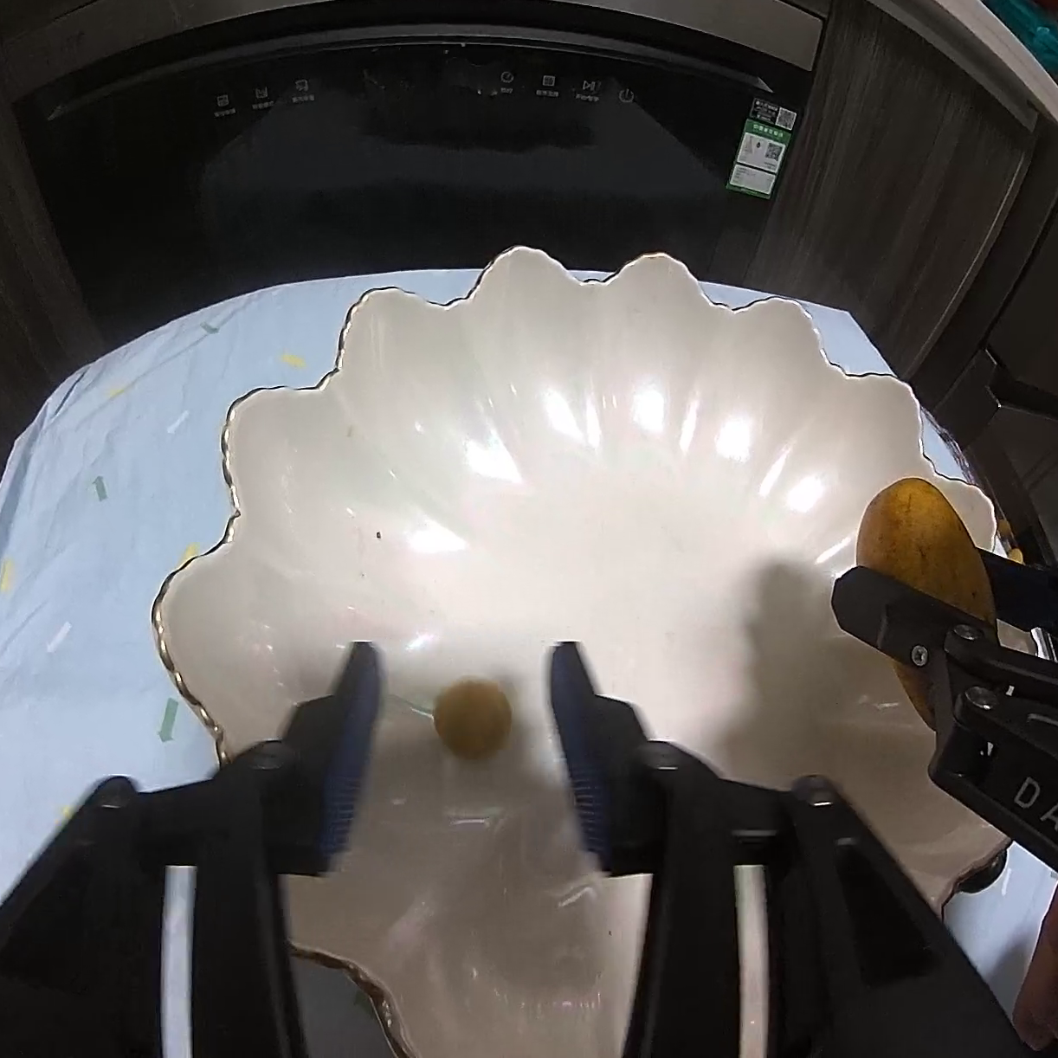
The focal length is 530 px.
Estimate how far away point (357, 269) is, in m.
0.383
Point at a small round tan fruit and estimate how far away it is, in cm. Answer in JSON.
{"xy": [472, 716], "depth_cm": 15.8}
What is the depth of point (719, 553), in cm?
19.3
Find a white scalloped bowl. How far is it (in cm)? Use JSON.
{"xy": [635, 469], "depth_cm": 20.9}
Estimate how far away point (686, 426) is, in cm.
21.1
